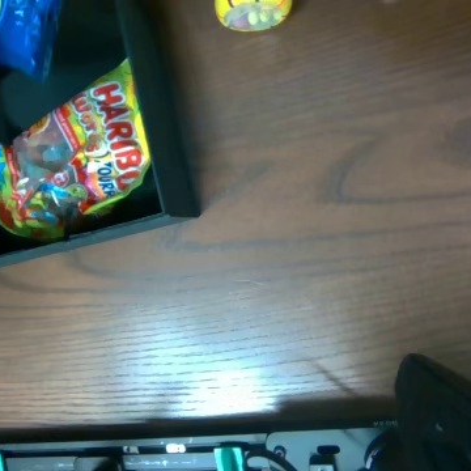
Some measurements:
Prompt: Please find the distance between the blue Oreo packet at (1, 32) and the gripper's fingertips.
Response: Looks like 254 mm.

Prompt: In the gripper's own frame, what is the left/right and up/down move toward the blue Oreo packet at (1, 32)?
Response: Go 113 mm left and 76 mm up.

